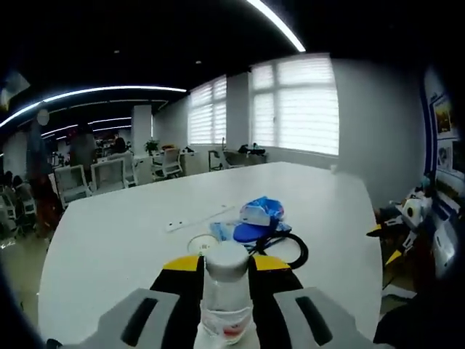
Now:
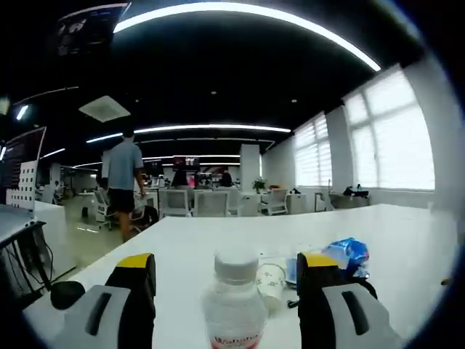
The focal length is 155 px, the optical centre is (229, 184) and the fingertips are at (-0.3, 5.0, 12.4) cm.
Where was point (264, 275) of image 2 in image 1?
[203, 247]
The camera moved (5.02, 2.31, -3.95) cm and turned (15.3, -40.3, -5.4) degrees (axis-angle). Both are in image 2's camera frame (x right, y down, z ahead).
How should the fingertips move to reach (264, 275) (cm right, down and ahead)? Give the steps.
Same point in image 1: (203, 247)
Lens distortion: too large to triangulate
Depth by eye ≈ 24.7 cm
Right of the camera ≈ 6.5 cm
Down from the camera ≈ 16.8 cm
From the fingertips = (right, down, depth) − fingertips = (6.5, 16.8, 24.7) − (-0.3, 5.0, 12.4) = (6.8, 11.8, 12.3) cm
Between the fingers? no
